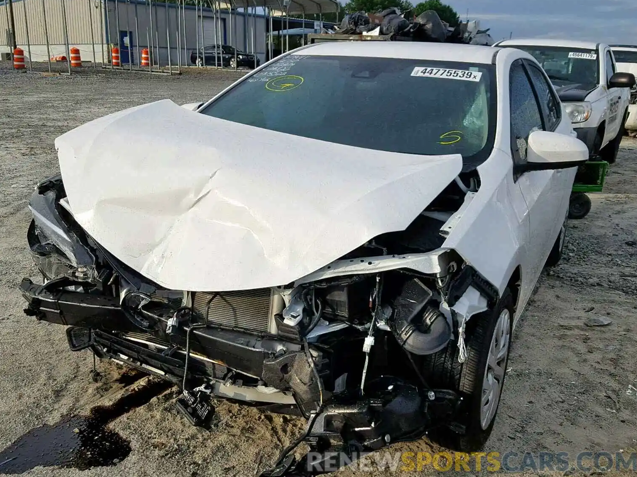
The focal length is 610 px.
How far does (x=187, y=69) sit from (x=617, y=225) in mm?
27671

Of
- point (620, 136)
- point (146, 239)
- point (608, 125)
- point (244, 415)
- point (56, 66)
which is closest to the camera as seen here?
point (146, 239)

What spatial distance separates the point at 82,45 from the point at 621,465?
1760 inches

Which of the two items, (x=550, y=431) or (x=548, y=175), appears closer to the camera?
(x=550, y=431)

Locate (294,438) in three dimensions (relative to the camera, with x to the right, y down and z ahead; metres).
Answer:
(-0.12, 0.98, 2.98)

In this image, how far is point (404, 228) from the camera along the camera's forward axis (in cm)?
239

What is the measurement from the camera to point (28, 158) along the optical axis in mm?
8571

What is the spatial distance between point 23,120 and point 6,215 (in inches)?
265

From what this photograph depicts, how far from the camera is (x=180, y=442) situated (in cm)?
291

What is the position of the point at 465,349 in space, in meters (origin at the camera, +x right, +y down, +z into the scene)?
(0.62, 0.47, 2.55)

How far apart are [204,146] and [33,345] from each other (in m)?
1.81

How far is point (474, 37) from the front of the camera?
34.9ft

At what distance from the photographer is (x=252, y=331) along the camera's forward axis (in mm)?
2500

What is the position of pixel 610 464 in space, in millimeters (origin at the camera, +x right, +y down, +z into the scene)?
(1389, 1076, 2913)

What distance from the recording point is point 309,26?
55739mm

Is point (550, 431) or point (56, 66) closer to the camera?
point (550, 431)

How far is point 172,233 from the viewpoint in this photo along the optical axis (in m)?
2.58

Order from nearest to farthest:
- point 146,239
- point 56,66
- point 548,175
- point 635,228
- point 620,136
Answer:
point 146,239
point 548,175
point 635,228
point 620,136
point 56,66

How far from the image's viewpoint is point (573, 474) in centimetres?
283

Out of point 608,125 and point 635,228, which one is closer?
point 635,228

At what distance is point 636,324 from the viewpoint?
4438 mm

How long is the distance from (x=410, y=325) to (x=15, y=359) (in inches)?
96.9

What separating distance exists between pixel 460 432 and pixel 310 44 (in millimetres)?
3090
